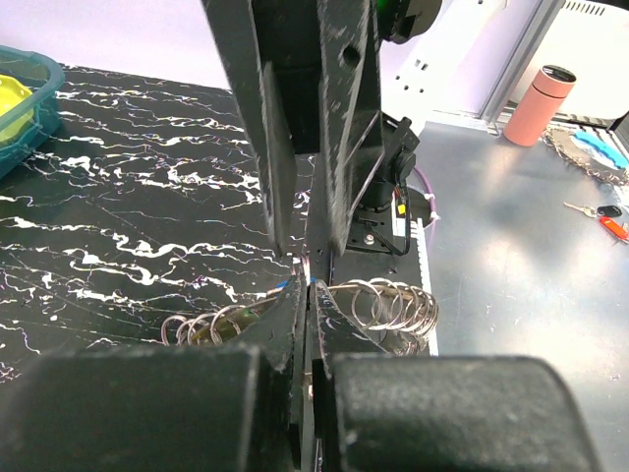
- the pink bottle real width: 65 millimetres
